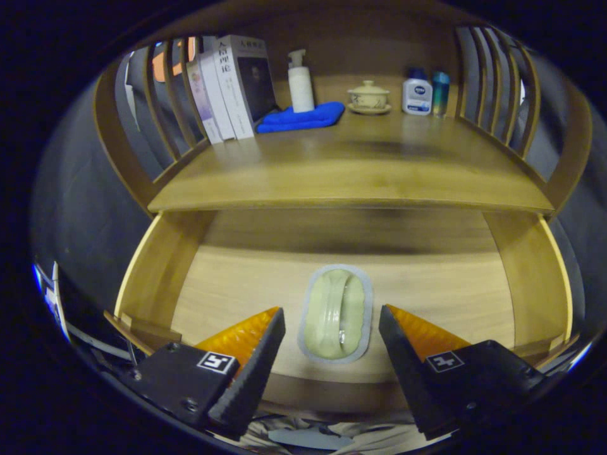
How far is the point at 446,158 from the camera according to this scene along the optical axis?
183mm

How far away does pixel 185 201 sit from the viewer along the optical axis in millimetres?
213

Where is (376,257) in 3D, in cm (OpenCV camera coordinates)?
(9.1, 4.4, 24.1)

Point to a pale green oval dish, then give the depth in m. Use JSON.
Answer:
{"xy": [335, 315], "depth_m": 0.197}

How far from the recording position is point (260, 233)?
30.9cm

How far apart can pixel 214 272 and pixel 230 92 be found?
0.331 m

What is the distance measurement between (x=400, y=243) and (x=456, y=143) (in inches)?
7.85

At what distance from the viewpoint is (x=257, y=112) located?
314 millimetres

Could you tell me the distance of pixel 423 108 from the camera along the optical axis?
0.292m

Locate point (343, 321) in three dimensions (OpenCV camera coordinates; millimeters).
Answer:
(39, 117, 194)

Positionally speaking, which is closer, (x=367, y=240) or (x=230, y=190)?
(x=230, y=190)

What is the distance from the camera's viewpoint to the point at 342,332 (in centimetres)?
18.5

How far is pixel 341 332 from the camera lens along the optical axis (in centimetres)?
18.5

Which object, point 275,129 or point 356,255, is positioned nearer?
point 356,255

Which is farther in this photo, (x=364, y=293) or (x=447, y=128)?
(x=447, y=128)

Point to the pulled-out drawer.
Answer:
(159, 277)

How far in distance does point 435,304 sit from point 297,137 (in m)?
0.317

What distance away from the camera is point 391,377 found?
13.7cm

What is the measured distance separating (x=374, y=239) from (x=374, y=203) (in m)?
0.117
